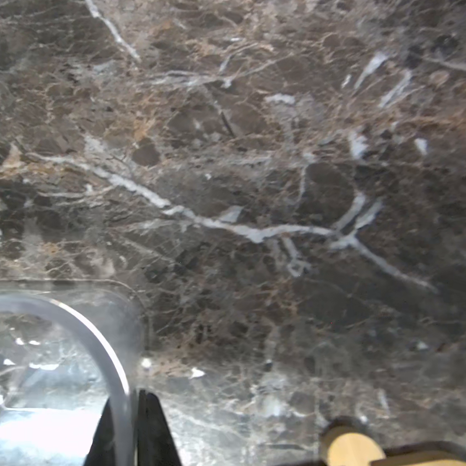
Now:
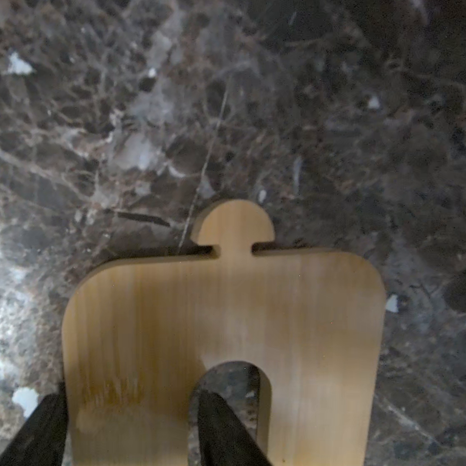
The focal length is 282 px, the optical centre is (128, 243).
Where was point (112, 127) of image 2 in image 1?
[253, 394]
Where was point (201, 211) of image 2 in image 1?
[323, 437]
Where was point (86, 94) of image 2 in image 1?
[234, 380]
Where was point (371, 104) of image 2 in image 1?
[420, 347]
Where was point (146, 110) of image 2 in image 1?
[270, 381]
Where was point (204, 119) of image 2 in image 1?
[307, 379]
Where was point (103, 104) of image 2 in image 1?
[245, 383]
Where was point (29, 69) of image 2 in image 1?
[202, 373]
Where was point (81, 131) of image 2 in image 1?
[236, 400]
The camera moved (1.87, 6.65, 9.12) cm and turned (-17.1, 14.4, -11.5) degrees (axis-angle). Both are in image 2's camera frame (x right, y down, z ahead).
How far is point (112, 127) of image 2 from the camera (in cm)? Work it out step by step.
Match in image 1: (253, 394)
Lens distortion: small, but non-square pixels can throw off triangulation
Estimated depth ~ 8.5 cm
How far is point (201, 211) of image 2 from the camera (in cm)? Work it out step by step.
Match in image 1: (323, 437)
Lens distortion: small, but non-square pixels can throw off triangulation
Estimated depth ~ 9.2 cm
